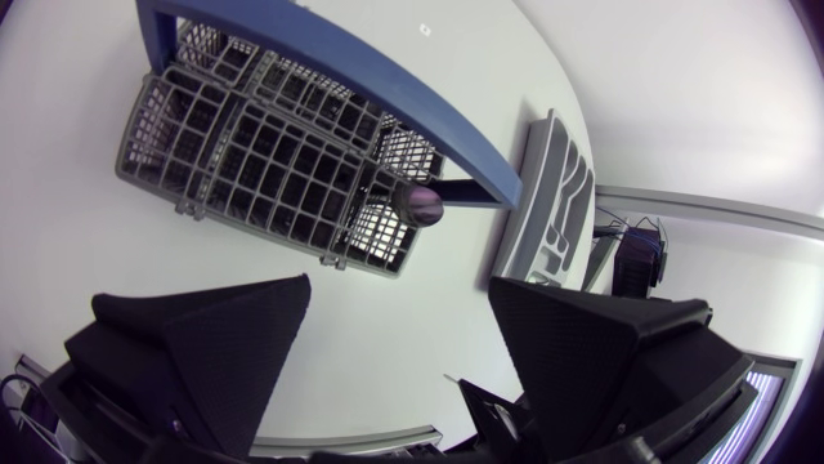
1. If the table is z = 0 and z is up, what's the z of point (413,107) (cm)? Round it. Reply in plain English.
It's 22 cm up.
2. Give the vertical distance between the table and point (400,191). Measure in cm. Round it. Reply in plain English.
Its height is 13 cm.
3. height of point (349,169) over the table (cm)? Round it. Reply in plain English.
Its height is 12 cm.
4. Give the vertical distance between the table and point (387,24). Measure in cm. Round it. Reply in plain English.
Its height is 0 cm.
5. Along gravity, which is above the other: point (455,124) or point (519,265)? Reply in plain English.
Point (455,124) is higher.
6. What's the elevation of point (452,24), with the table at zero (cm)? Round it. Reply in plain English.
It's 0 cm up.
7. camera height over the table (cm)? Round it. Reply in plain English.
The camera is at 30 cm.
